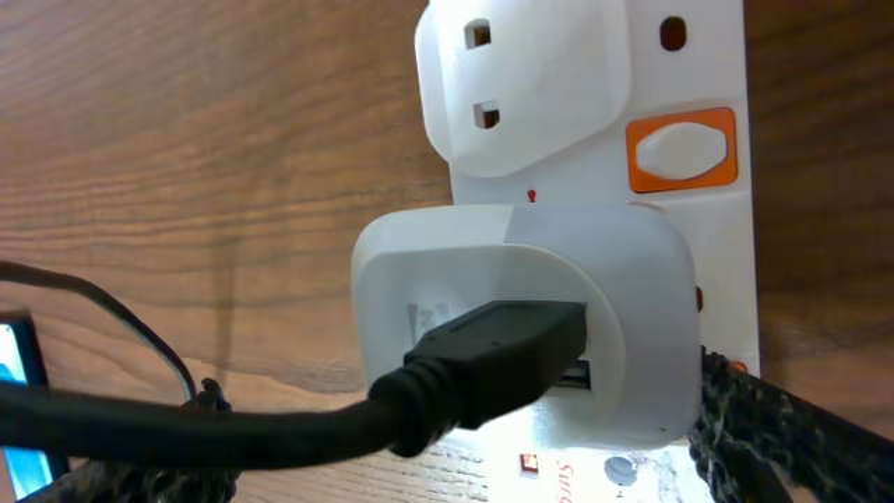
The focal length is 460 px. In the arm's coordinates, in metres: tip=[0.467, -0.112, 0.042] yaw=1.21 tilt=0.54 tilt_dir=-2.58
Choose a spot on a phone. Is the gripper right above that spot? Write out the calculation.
Phone: pixel (32, 467)
Where the gripper would land: (515, 344)
Gap right in the image ~ -0.331 m
Gap up in the image ~ -0.134 m
Image right, in the arm's axes = (cos(yaw), sin(yaw)) = (cos(1.21), sin(1.21)) = (0.353, 0.936)
Image up, in the arm's axes = (-sin(yaw), cos(yaw)) = (-0.936, 0.353)
Move = gap right * image right + gap up * image up = -0.331 * (0.353, 0.936) + (-0.134) * (-0.936, 0.353) = (0.009, -0.357) m
New position = tip + move = (0.467, -0.112) + (0.009, -0.357) = (0.476, -0.469) m
Length of the move = sqrt(0.009**2 + (-0.357)**2) = 0.357 m
Lined up (within 0.02 m)? 0.357 >= 0.02, so no
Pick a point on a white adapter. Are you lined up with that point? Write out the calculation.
White adapter: pixel (449, 259)
Where the gripper would land: (515, 344)
Gap right in the image ~ 0.006 m, after correcting for the viewing angle (in raw pixels, the point is left of the landing spot)
Gap up in the image ~ 0.035 m
Image right, in the arm's axes = (cos(yaw), sin(yaw)) = (cos(1.21), sin(1.21)) = (0.353, 0.936)
Image up, in the arm's axes = (-sin(yaw), cos(yaw)) = (-0.936, 0.353)
Move = gap right * image right + gap up * image up = 0.006 * (0.353, 0.936) + 0.035 * (-0.936, 0.353) = (-0.031, 0.018) m
New position = tip + move = (0.467, -0.112) + (-0.031, 0.018) = (0.436, -0.094) m
Length of the move = sqrt((-0.031)**2 + 0.018**2) = 0.036 m
Lined up (within 0.02 m)? 0.036 >= 0.02, so no
